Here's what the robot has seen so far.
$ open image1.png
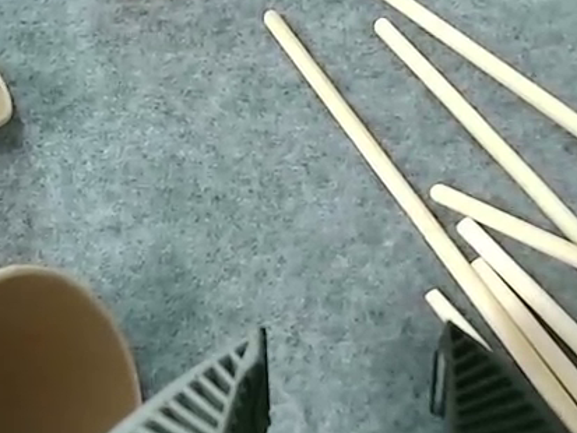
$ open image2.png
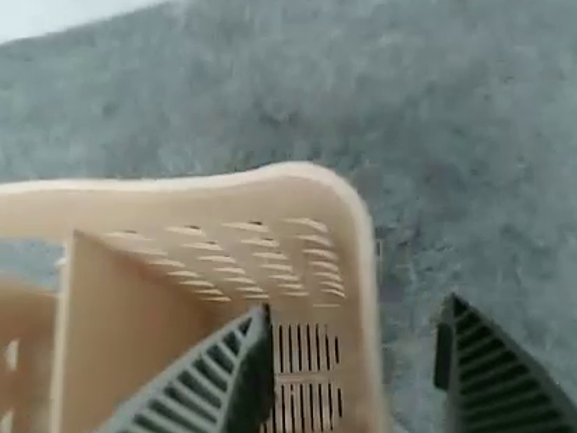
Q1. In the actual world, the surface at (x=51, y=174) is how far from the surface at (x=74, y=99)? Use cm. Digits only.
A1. 4.2

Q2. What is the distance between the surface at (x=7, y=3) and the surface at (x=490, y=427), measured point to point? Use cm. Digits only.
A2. 37.4

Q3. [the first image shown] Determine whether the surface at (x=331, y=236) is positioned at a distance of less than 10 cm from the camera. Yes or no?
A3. no

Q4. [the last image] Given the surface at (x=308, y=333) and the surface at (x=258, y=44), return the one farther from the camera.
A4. surface at (x=258, y=44)

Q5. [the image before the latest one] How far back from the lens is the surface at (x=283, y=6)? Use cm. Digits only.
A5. 23.5

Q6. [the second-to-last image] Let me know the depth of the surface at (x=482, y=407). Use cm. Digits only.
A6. 10.0

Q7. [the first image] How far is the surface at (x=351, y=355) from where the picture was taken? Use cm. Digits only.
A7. 18.3

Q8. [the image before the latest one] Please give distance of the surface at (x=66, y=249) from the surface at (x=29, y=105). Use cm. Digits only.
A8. 6.3

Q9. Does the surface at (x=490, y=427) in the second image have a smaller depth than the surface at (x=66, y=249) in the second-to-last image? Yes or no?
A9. yes

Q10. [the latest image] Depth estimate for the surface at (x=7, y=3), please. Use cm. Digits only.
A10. 37.6

